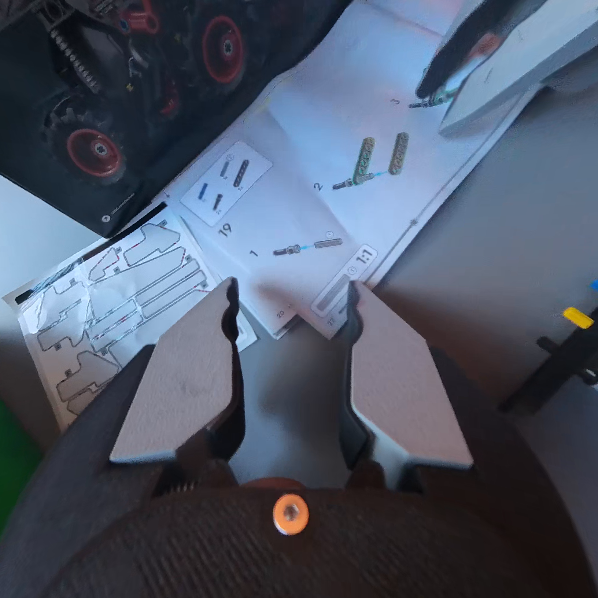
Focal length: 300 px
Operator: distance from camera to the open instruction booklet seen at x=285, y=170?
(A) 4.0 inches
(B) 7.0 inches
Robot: (B) 7.0 inches
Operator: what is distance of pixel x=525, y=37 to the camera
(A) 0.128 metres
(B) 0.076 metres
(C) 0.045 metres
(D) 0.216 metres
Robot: (A) 0.128 metres
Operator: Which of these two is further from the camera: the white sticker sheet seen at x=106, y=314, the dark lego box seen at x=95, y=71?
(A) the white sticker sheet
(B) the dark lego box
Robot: (A) the white sticker sheet
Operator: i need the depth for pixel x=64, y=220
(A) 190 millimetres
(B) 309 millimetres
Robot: (A) 190 millimetres
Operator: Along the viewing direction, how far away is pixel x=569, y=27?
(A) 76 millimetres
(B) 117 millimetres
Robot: (B) 117 millimetres
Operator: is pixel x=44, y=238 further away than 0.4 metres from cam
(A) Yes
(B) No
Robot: (B) No
